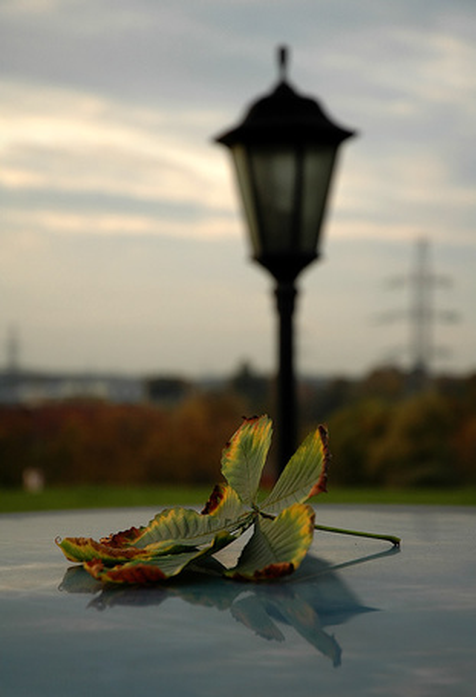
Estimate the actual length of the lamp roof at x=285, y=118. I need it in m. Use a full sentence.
The span of the lamp roof at x=285, y=118 along its longest direction is 0.221 m.
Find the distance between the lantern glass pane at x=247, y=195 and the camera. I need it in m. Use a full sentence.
The camera sees the lantern glass pane at x=247, y=195 at a depth of 2.533 m.
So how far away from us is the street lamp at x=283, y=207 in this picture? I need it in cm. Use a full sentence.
The z-distance from the camera to the street lamp at x=283, y=207 is 250.1 cm.
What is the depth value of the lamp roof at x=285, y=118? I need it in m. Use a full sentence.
The lamp roof at x=285, y=118 lies at roughly 2.506 m from the camera.
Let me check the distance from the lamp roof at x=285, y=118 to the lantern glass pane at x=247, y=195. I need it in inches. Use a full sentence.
The real-world distance between the lamp roof at x=285, y=118 and the lantern glass pane at x=247, y=195 is approximately 5.5 in.
